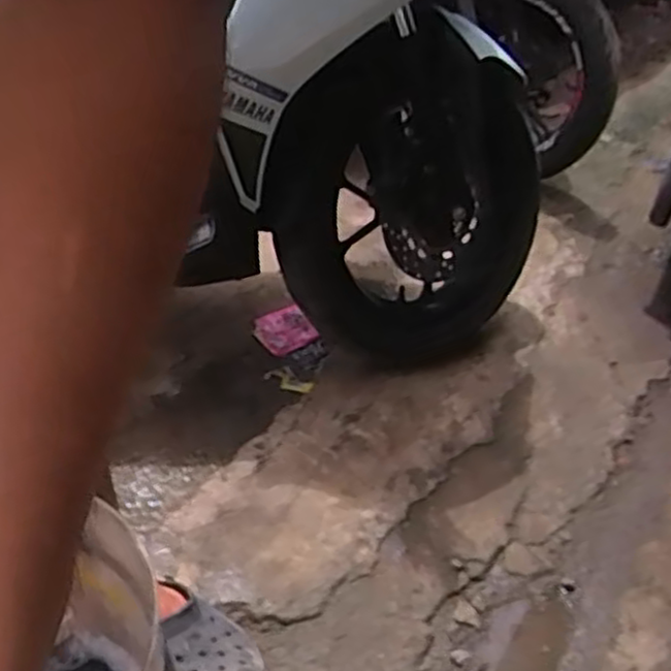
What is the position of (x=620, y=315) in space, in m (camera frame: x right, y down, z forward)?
(0.531, -0.038, 1.452)

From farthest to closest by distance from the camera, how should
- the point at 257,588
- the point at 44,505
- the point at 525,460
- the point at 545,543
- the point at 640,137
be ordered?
the point at 640,137 → the point at 525,460 → the point at 545,543 → the point at 257,588 → the point at 44,505

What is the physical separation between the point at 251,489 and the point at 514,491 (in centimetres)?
40.0

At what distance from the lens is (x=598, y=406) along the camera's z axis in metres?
1.261

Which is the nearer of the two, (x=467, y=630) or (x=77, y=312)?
(x=77, y=312)

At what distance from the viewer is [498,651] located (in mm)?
962

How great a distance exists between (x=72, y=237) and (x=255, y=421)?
0.978 meters

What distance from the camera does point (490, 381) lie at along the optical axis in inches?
50.74

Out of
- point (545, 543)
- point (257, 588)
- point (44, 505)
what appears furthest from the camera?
point (545, 543)

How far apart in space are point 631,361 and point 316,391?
1.793 feet

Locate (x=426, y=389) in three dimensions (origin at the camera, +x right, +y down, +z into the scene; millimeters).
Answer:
(150, 89, 1261)

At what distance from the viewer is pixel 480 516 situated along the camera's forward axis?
1093mm

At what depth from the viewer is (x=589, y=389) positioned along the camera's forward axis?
51.89 inches

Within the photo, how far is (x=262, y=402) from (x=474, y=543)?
392 mm

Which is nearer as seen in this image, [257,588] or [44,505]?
[44,505]

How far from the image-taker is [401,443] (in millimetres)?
1178

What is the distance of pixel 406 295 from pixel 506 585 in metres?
0.499

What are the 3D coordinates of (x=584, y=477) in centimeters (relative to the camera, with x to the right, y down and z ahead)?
(37.8, 21.6, 118.0)

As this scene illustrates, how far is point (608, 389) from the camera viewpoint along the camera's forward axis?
1.299 metres

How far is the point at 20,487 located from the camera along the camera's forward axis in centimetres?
19.5

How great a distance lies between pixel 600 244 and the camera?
1.629 metres

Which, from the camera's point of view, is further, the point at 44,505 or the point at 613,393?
the point at 613,393

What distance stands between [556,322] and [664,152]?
76.4 cm
